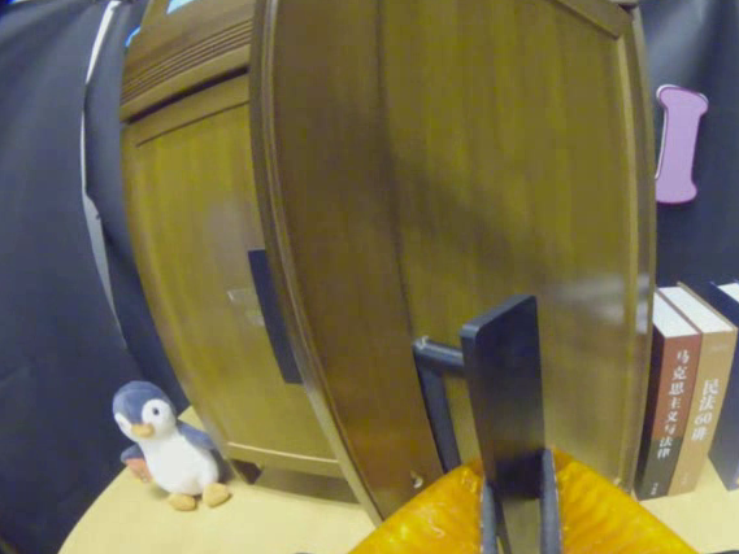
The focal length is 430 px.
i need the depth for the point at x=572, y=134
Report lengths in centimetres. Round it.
20 centimetres
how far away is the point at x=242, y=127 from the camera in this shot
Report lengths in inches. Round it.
14 inches
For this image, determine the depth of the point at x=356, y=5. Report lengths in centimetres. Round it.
11 centimetres
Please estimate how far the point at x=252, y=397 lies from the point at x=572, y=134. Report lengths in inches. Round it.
18 inches
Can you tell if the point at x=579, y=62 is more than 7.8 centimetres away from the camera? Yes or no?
yes
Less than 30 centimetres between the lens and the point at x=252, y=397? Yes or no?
no
